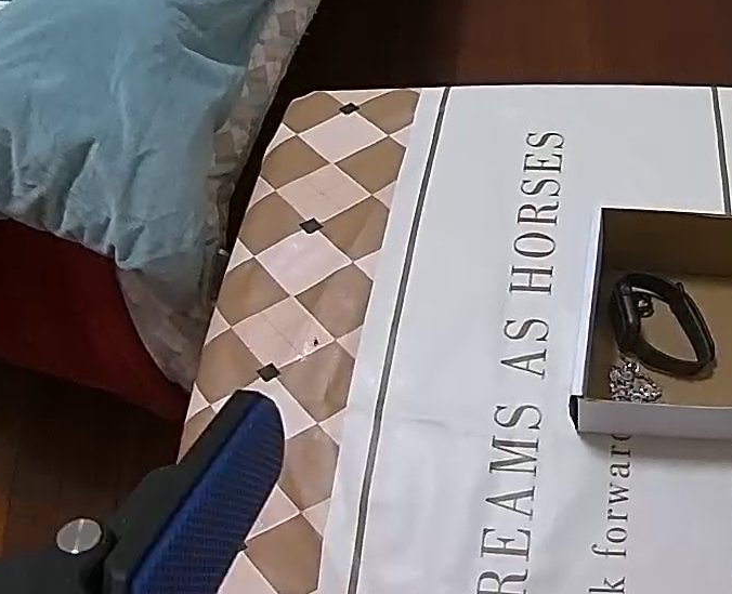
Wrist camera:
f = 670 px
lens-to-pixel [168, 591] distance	8.2cm
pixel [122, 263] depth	50.0cm
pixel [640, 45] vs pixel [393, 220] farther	pixel [640, 45]
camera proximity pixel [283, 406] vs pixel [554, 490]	pixel [554, 490]
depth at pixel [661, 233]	37.6cm
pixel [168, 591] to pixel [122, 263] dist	45.3cm
